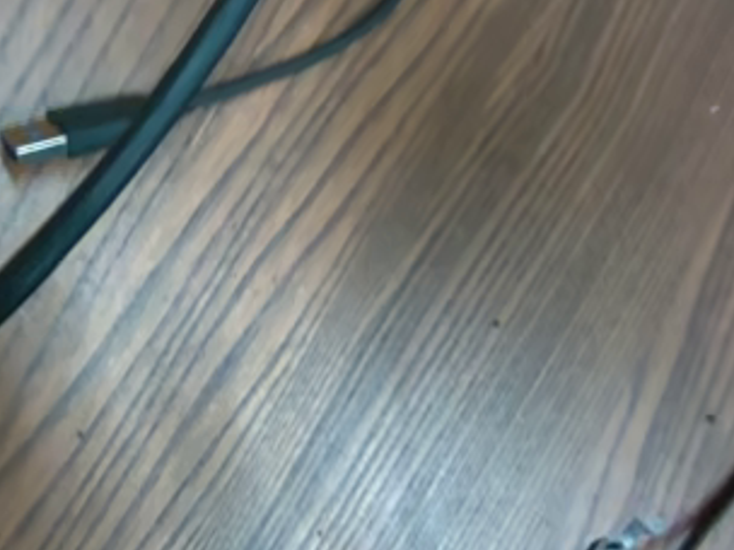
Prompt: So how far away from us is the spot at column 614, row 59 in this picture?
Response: I'd say 27.6 cm.

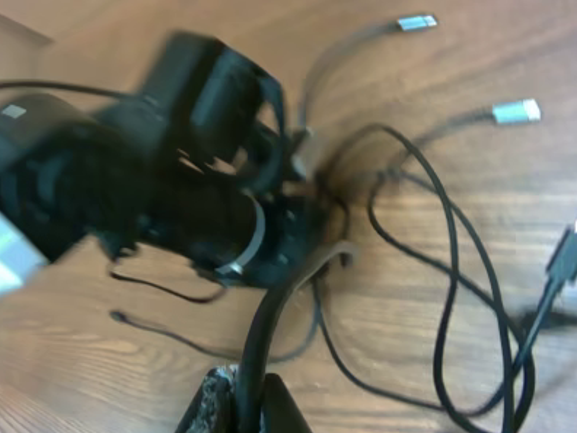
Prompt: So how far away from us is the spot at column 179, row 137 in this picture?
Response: I'd say 25.8 cm.

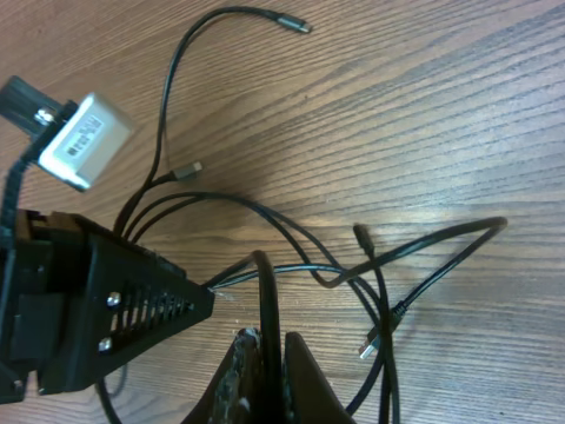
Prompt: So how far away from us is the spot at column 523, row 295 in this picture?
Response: I'd say 24.7 cm.

